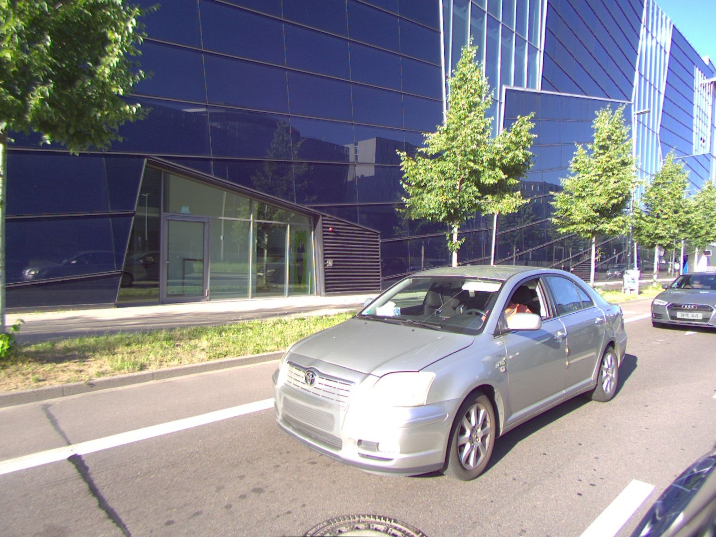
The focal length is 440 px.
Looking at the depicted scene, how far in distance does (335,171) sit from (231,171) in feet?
12.6

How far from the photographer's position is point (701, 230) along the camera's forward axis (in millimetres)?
32795

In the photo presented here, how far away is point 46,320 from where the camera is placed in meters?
8.21

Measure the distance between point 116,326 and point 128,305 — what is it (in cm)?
259

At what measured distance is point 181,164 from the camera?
36.6 feet

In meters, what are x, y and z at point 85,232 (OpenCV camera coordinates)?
(-6.15, -0.77, 9.65)

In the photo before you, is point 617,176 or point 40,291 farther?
point 617,176

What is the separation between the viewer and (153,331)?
7561mm

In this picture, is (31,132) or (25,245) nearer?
(31,132)

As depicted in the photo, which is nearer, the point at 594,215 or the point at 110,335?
the point at 110,335

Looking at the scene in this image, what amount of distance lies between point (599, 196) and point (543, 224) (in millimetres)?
7613

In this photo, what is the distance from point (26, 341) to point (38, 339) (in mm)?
158

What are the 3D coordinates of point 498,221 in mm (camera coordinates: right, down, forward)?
(6813, -2204, 22090)

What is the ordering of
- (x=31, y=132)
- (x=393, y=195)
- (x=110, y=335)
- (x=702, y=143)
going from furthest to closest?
(x=702, y=143) → (x=393, y=195) → (x=110, y=335) → (x=31, y=132)

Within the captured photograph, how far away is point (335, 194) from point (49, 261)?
8.46 m

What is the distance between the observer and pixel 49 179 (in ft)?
30.0

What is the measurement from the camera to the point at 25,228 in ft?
29.2

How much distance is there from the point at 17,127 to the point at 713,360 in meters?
10.4

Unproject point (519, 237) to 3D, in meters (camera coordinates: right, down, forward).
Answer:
(8.36, -1.53, 23.71)

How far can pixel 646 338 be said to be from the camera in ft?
30.7

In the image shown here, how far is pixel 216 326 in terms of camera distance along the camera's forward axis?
840 centimetres

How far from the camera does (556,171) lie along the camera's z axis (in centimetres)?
2674

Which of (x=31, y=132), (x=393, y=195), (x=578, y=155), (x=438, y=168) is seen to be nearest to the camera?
(x=31, y=132)
